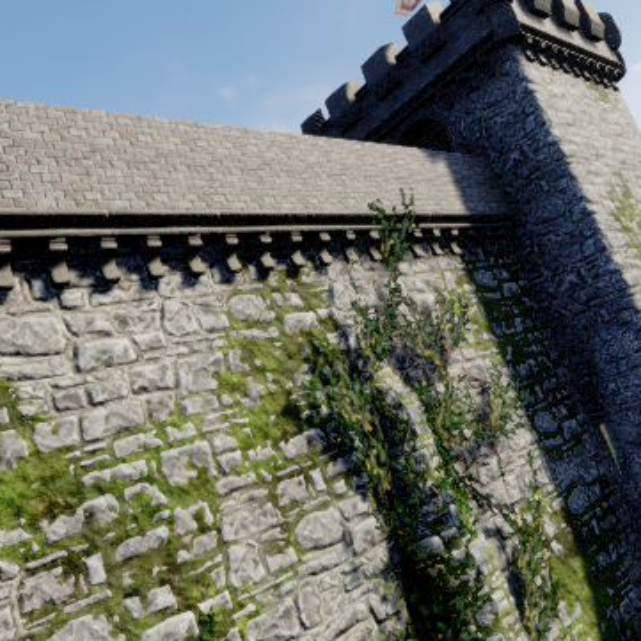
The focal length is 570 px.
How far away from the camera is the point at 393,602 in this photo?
13009 millimetres

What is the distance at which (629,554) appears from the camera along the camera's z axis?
1956 cm

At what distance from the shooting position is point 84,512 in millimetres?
9515

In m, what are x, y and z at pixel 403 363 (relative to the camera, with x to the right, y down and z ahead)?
(2.22, 1.10, 15.89)

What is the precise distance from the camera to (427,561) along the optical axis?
13.4 meters

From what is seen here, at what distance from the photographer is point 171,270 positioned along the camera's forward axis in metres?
12.1

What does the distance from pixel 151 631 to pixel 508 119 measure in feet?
65.5

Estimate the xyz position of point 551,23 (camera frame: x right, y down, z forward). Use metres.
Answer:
(9.38, -12.22, 23.32)

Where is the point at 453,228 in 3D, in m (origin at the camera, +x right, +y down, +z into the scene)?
(4.35, -3.14, 19.14)

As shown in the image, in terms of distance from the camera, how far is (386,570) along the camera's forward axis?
13.2 m

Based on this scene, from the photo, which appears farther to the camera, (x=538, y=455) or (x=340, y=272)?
(x=538, y=455)

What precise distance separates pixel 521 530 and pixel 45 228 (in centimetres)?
1445

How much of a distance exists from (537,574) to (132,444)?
11.5 metres

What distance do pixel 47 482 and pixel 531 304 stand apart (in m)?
17.4

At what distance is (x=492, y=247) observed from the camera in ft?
69.1

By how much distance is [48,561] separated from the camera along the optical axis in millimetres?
8957

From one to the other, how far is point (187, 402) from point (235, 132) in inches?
275

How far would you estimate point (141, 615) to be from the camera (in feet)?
31.5

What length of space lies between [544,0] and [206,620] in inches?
953

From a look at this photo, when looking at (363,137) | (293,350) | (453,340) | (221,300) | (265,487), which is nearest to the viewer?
(265,487)

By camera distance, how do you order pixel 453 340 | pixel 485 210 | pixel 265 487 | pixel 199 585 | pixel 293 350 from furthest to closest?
pixel 485 210, pixel 453 340, pixel 293 350, pixel 265 487, pixel 199 585

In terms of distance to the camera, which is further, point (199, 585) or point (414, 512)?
point (414, 512)
